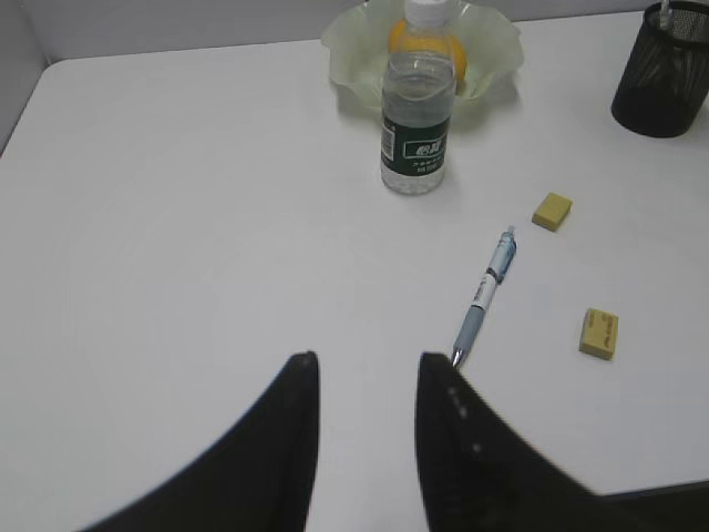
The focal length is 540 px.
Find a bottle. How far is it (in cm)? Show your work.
Position in the image: (419, 77)
Edge pixels: (382, 95), (453, 97)
Size in the image = √((453 − 382)² + (97 − 95)²) = 71 px
True size ≈ 5.7 cm
Distance from the camera = focal length × true size ÷ size in the image = 540 × 5.7 ÷ 71 = 43.4 cm
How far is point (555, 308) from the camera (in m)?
0.41
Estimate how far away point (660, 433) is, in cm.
35.0
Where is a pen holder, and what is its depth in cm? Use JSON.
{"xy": [663, 88], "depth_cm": 51.6}
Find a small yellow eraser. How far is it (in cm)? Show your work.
Position in the image: (599, 333)
Edge pixels: (595, 355), (603, 312)
Size in the image = √((603 − 595)² + (355 − 312)²) = 44 px
True size ≈ 3.3 cm
Distance from the camera = focal length × true size ÷ size in the image = 540 × 3.3 ÷ 44 = 40.5 cm
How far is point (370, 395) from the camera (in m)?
0.37
